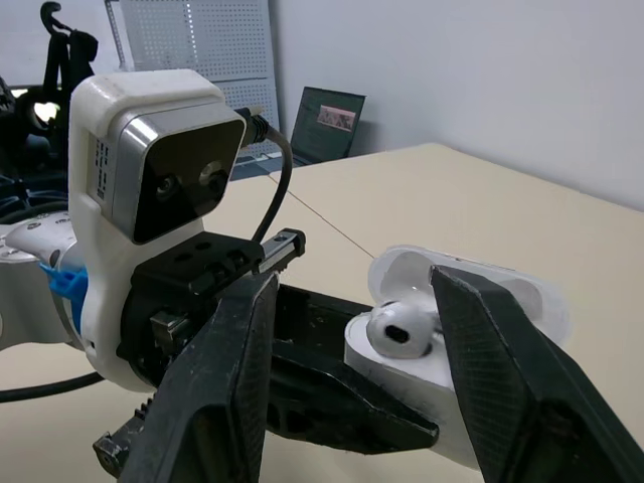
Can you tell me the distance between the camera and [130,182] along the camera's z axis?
0.345 feet

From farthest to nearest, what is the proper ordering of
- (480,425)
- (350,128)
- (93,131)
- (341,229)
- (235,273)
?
1. (350,128)
2. (341,229)
3. (235,273)
4. (93,131)
5. (480,425)

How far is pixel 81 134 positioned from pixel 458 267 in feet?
0.366

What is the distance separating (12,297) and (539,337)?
20.3 centimetres

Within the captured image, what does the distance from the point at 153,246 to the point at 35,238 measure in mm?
78

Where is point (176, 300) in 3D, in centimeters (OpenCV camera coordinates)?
(-4.6, 1.8, 12.1)

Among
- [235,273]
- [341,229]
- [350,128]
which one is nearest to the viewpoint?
[235,273]

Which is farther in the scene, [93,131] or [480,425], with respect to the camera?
[93,131]

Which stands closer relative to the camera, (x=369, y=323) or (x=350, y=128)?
(x=369, y=323)

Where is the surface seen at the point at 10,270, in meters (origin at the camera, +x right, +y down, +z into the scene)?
(-0.134, 0.012, 0.165)

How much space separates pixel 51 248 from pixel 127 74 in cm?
9.7

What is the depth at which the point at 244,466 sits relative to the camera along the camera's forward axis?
0.211 ft

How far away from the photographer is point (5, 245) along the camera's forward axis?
175mm

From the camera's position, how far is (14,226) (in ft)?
0.592

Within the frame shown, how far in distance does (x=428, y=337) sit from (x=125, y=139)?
0.092m

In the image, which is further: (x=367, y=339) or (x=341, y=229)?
(x=341, y=229)

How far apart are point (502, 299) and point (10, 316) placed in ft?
0.665

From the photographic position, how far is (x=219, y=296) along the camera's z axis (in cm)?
12.6

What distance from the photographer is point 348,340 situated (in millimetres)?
104

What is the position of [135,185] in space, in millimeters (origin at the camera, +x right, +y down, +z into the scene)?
(-51, -15, 105)

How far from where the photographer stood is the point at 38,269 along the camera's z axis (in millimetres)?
163

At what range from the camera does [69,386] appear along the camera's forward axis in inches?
6.86

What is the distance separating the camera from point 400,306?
101 millimetres
